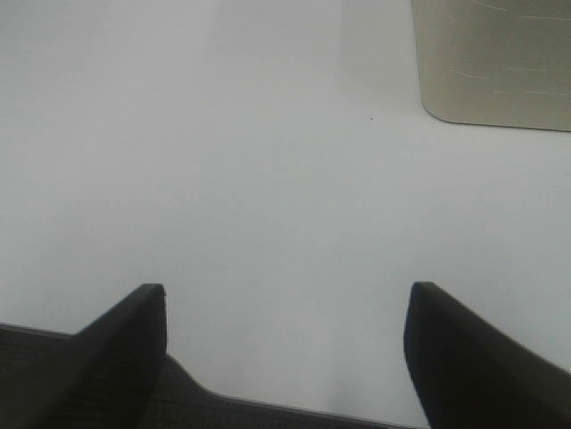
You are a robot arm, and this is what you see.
Distance, point 462,159 to point 269,395? [cm] Number only.
=> 27.5
How long would a straight line from point 523,310 to point 411,242 be? [cm] Number only.
=> 9.5
Please tell me the depth of point 536,349 as seen from the camera. [cm] Number only.
=> 32.7
Which is at less depth: point 269,395 or point 462,159?
=> point 269,395
Is point 411,242 in excess of 77 centimeters from the lens? Return a boolean.
=> false
Point 124,372 vs point 523,310: is the first one farther from the camera? Return a boolean.
=> false
